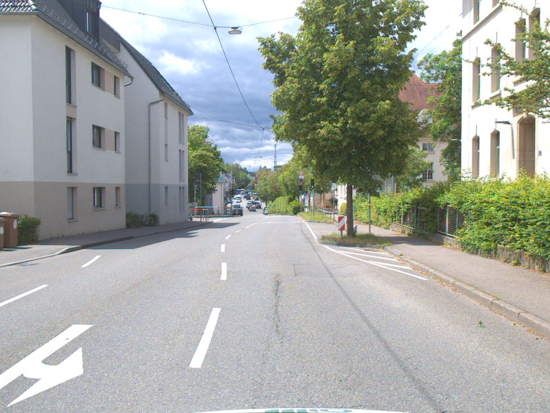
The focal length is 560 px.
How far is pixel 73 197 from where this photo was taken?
24.5m

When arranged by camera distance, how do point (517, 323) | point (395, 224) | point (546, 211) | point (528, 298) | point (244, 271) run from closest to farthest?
point (517, 323), point (528, 298), point (546, 211), point (244, 271), point (395, 224)

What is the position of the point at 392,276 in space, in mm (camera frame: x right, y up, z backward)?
(2494, -1414, -11816)

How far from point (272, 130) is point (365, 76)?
4.07 m

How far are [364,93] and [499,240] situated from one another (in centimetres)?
854

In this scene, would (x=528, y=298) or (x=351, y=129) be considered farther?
(x=351, y=129)

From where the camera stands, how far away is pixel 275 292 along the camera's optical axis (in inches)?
379

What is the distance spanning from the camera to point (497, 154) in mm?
26216

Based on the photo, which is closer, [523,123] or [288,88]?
[288,88]

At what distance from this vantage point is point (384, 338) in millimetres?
6415

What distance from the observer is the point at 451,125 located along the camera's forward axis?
46416 mm

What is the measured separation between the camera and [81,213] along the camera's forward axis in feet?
81.5

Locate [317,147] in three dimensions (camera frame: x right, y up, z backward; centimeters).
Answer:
(159, 209, -2062)

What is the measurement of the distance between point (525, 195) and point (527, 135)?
11.0 metres

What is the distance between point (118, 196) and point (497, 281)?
79.9ft

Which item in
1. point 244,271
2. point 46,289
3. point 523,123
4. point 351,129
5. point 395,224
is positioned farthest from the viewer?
point 395,224

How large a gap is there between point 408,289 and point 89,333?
18.9 ft

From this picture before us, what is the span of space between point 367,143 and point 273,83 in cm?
457

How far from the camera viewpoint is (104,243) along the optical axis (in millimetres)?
20694

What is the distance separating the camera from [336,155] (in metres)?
20.4

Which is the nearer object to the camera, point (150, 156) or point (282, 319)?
point (282, 319)

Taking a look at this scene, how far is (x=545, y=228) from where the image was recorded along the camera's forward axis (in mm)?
10898

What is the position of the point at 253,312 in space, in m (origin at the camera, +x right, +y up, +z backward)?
(-0.31, -1.44, -7.92)
